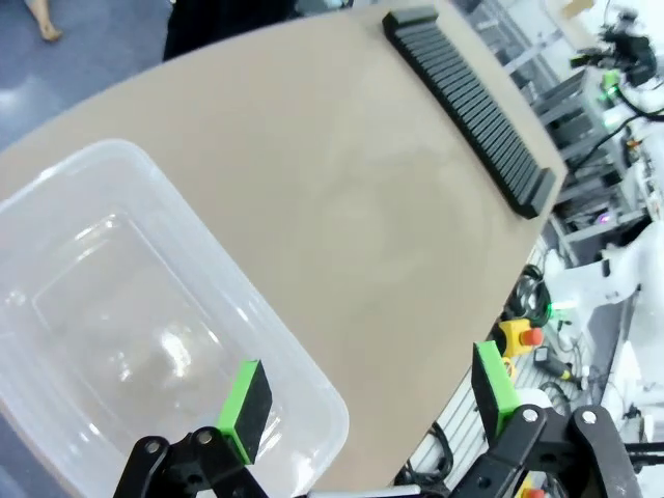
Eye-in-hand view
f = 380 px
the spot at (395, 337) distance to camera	48 cm
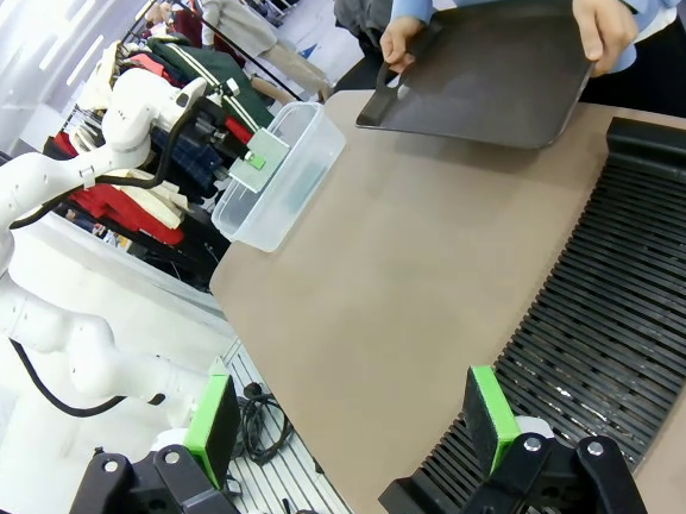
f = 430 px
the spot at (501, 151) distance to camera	56 cm
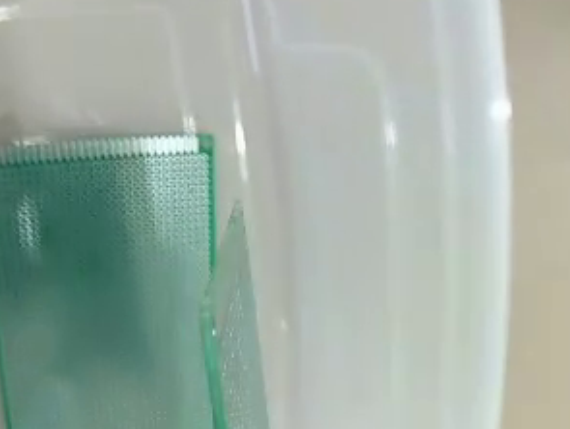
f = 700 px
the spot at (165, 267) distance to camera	24 cm
